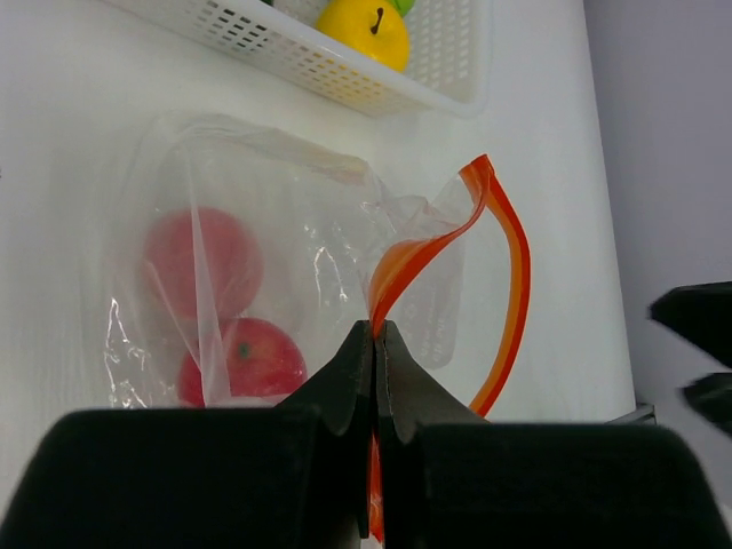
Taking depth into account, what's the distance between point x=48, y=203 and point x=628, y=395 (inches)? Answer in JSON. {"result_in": 29.3}
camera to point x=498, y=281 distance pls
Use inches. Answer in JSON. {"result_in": 20.2}
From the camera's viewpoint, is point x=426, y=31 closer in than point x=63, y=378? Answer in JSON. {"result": false}
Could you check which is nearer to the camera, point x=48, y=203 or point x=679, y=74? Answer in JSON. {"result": "point x=48, y=203"}
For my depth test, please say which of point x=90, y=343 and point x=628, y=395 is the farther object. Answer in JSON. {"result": "point x=628, y=395"}
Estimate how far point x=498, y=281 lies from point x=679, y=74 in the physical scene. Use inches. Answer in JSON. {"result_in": 18.2}
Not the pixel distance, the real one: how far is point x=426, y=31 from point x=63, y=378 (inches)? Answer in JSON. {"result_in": 16.1}
